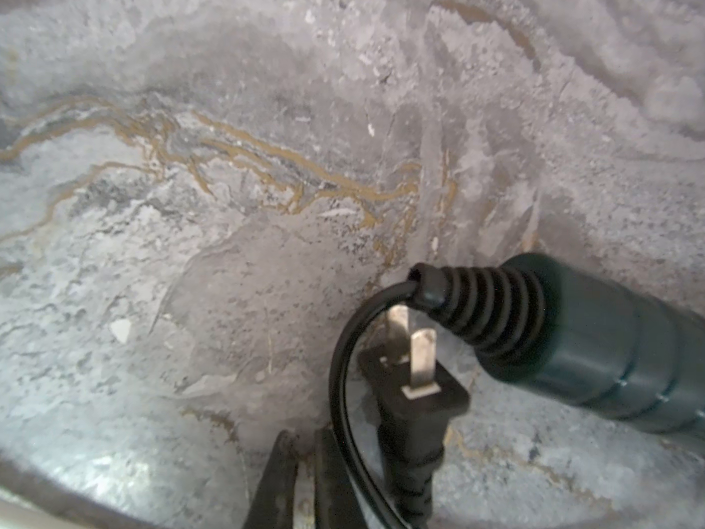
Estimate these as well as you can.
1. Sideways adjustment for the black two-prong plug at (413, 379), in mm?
Right 27mm.
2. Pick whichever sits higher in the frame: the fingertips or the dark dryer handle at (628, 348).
The dark dryer handle at (628, 348).
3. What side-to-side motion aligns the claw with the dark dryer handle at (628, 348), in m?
Right 0.077m.
